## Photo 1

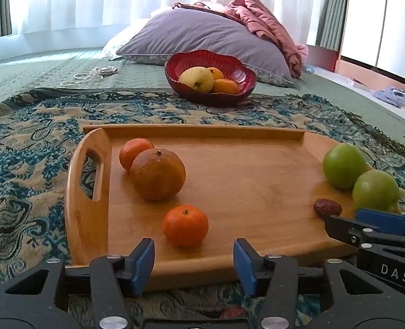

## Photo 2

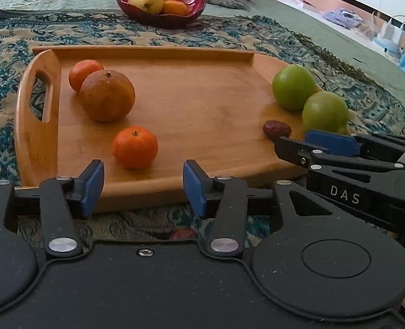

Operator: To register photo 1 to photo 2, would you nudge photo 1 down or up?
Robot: Up.
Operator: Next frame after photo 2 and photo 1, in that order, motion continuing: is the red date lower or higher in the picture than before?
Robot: Lower.
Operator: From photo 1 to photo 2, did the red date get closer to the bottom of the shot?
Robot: No.
